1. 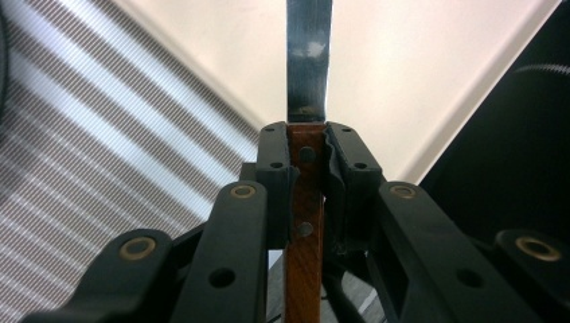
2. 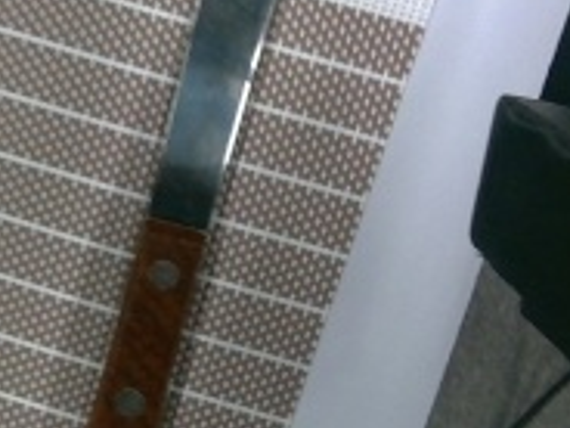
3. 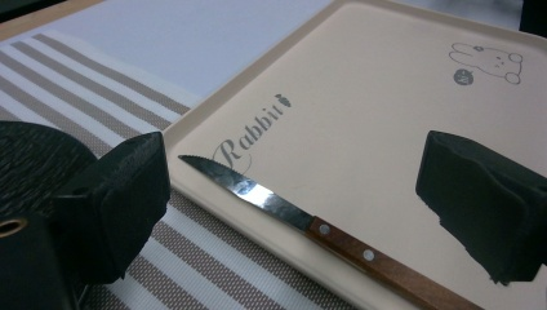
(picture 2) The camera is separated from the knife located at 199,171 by 13.7 centimeters.
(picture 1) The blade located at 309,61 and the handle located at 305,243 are 6.1 centimeters apart.
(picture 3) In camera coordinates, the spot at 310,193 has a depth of 19.5 centimeters.
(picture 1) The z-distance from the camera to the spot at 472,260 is 5.4 centimeters.
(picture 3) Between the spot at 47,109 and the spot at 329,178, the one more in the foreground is the spot at 329,178.
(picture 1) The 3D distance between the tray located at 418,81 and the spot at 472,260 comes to 18.5 centimeters.
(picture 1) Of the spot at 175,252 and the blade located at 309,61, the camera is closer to the spot at 175,252.
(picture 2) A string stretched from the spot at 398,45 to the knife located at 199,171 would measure 4.9 centimeters.
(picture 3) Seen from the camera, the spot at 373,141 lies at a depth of 22.8 centimeters.
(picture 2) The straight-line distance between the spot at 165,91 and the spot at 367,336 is 6.8 centimeters.
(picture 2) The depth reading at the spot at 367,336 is 15.3 centimeters.
